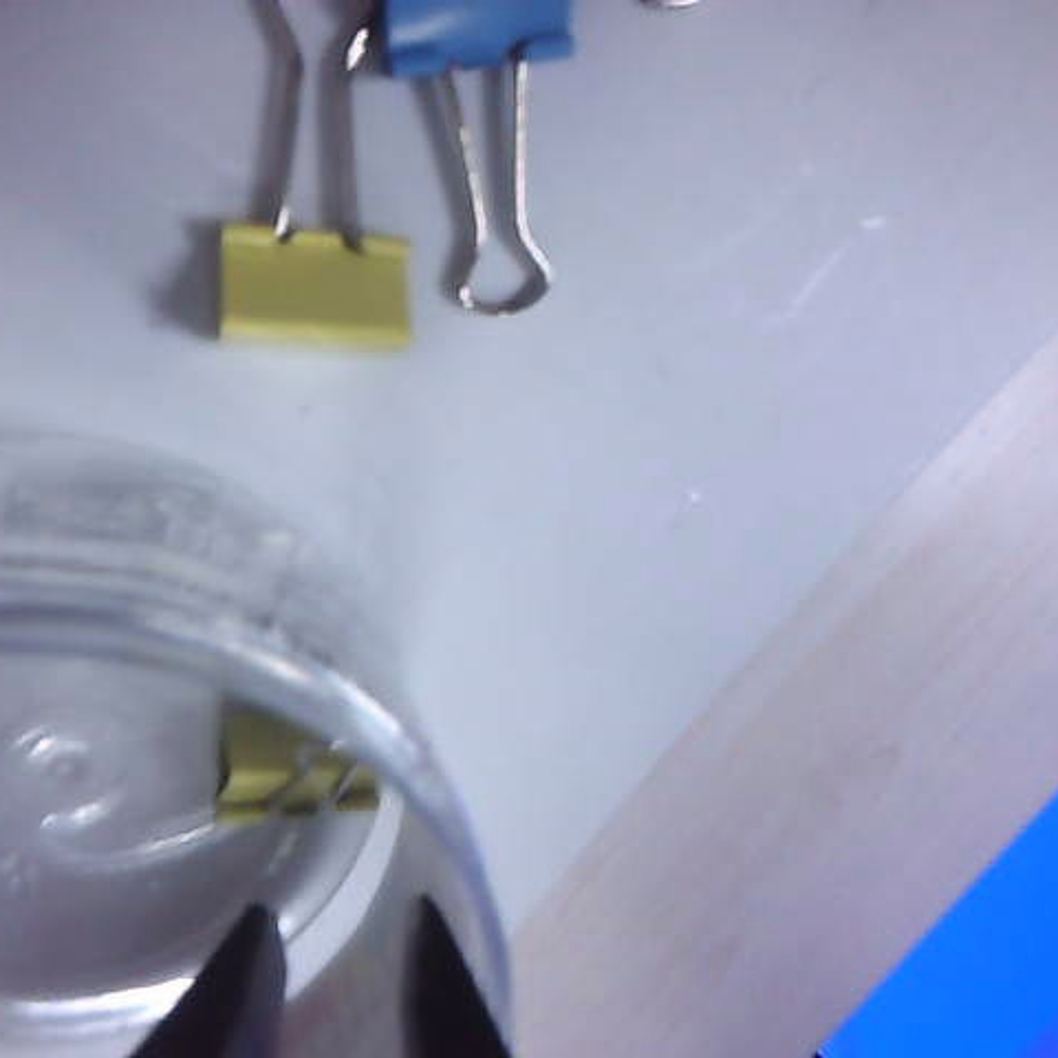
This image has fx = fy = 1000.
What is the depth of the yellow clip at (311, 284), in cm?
13.2
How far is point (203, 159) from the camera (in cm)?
13.2
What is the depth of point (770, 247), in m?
0.156
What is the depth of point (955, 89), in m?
0.156
